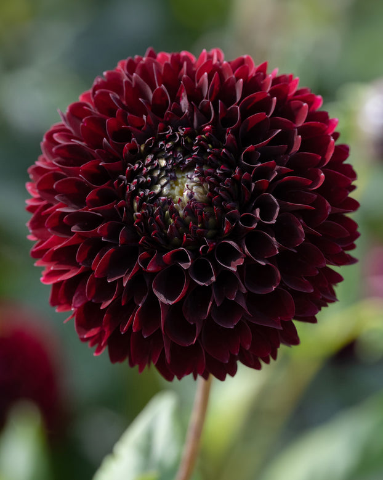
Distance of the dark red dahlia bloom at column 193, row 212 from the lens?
215 mm
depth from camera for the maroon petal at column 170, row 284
211 mm
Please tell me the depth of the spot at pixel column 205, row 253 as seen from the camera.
212 mm
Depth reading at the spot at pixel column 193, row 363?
211 mm
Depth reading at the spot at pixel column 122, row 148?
220 mm
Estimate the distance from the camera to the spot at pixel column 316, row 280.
211 mm
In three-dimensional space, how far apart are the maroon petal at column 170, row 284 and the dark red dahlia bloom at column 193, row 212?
19 mm
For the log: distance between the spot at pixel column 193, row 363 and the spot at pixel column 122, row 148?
57 mm
